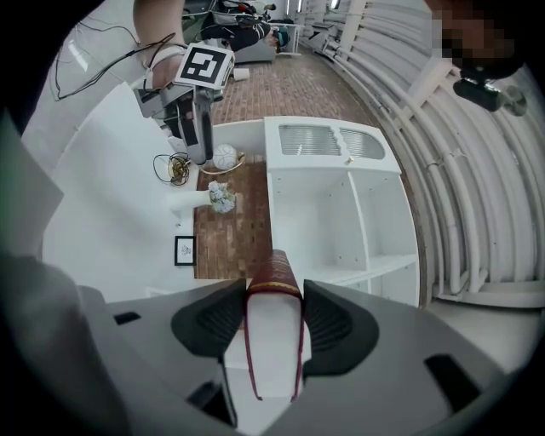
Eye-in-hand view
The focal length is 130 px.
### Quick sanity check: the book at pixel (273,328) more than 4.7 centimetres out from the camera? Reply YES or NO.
YES

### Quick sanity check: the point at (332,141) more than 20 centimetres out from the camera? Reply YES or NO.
YES

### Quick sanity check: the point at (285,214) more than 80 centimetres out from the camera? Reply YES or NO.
NO

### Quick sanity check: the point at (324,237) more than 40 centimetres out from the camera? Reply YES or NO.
YES

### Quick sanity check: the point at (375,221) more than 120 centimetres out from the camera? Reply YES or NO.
NO

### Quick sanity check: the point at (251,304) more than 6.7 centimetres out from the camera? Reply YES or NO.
YES

